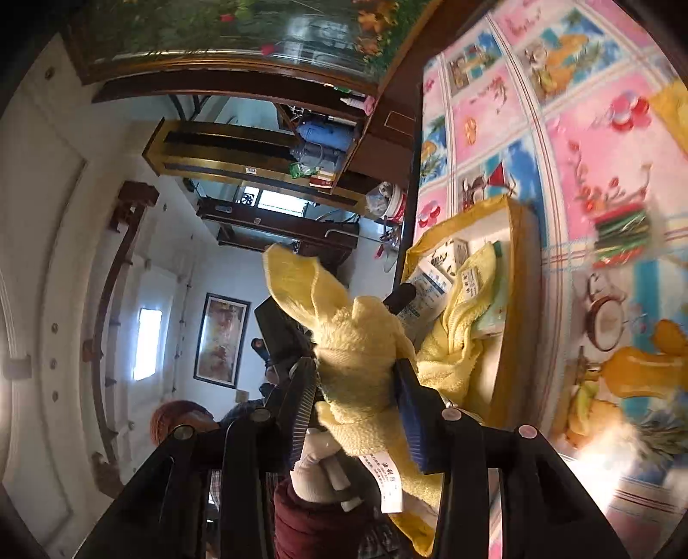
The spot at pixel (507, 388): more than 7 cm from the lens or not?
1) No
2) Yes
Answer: 2
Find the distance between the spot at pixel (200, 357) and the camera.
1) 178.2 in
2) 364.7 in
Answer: 1
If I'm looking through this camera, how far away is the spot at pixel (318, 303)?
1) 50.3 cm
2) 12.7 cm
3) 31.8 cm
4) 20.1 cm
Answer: 2
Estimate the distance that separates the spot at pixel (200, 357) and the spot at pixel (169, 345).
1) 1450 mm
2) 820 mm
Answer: 2
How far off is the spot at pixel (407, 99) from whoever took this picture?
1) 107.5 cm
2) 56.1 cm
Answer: 1
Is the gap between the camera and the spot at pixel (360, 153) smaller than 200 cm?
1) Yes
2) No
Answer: 1
